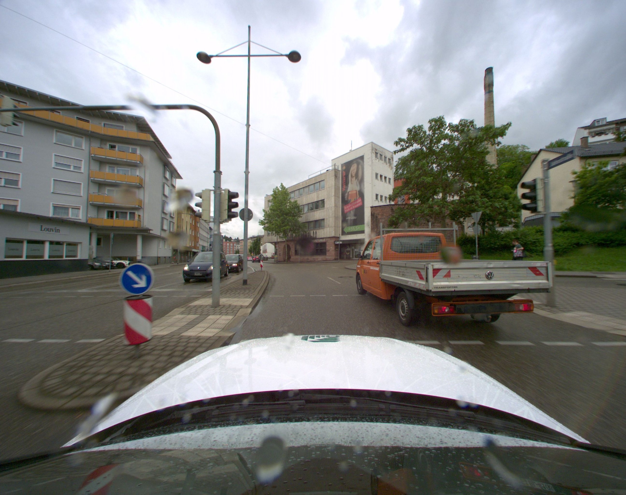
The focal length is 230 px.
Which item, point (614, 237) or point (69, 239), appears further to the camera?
point (69, 239)

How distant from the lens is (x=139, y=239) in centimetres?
3023

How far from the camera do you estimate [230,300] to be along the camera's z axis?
7.19 meters

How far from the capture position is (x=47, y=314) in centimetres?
633

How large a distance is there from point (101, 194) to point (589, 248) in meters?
47.4

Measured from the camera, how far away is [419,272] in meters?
3.79

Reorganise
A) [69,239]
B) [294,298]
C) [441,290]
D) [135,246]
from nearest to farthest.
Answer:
[441,290] < [294,298] < [69,239] < [135,246]

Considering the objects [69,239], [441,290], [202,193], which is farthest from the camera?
[69,239]

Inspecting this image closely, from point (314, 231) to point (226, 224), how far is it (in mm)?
35159

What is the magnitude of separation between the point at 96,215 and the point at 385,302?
3709 cm

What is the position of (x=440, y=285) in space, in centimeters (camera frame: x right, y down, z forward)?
(171, 54, 326)

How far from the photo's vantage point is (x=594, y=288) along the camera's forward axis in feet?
23.8

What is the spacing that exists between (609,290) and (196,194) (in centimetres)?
1195

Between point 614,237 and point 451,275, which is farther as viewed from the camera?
point 614,237

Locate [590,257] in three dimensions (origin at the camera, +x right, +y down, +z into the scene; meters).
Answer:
(17.62, 0.69, 15.12)

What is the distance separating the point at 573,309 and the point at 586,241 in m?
18.4

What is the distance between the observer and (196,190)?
19.1 feet

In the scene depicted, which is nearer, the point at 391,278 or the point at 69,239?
the point at 391,278

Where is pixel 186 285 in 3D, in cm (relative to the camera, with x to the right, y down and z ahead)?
(-194, 57, 346)

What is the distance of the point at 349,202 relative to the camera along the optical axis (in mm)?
37036

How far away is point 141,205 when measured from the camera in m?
30.3

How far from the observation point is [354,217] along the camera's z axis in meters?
36.0

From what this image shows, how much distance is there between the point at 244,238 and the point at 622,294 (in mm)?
12204
